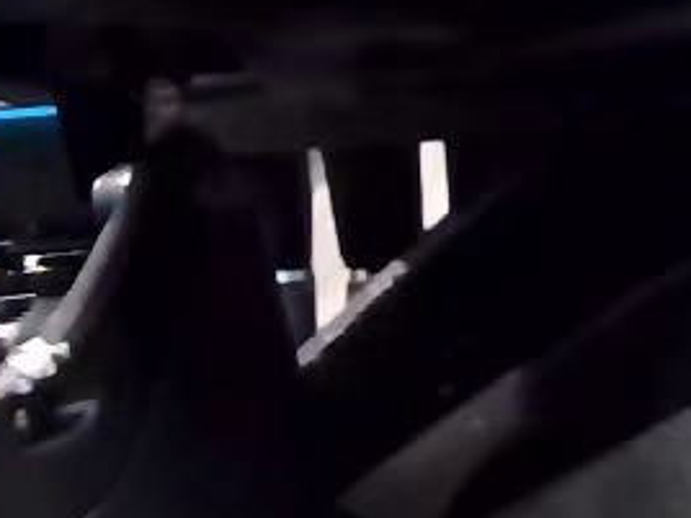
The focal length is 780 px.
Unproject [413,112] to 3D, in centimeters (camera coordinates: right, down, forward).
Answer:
(0.7, -1.5, 8.1)

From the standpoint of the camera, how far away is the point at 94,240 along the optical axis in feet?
0.206

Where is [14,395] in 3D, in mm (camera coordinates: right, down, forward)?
(-21, 9, 50)

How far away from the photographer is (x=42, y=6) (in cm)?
5.8

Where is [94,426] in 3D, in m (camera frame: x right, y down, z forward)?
(-0.017, 0.012, 0.054)

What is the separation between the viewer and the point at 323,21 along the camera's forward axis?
61 mm

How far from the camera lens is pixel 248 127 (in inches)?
3.20

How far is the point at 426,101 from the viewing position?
7.9 centimetres

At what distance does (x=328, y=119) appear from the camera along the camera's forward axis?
0.081m

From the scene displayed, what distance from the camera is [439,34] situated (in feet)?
0.207

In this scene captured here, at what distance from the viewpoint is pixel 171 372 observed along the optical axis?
6.2 centimetres

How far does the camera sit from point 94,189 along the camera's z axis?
0.209 feet
